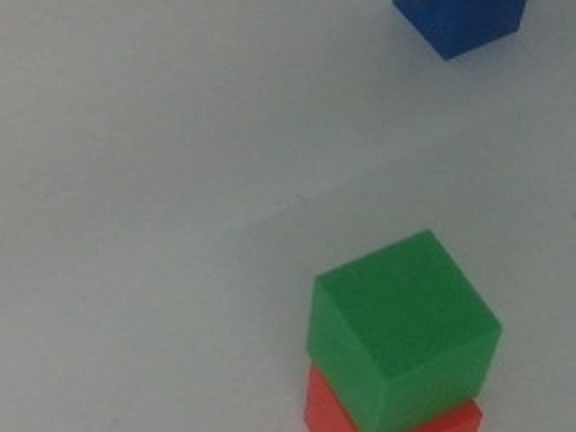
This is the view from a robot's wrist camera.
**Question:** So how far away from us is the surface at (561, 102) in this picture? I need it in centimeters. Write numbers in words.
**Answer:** Sixty-five centimetres

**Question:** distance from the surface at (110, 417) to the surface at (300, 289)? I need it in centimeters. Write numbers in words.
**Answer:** Eleven centimetres

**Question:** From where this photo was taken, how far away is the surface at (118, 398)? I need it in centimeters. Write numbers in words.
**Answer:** Fifty-three centimetres

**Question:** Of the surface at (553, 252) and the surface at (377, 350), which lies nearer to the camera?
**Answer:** The surface at (377, 350)

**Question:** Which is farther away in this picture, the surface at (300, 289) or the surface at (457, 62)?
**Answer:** The surface at (457, 62)

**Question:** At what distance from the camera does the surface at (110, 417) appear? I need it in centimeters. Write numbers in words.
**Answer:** Fifty-two centimetres

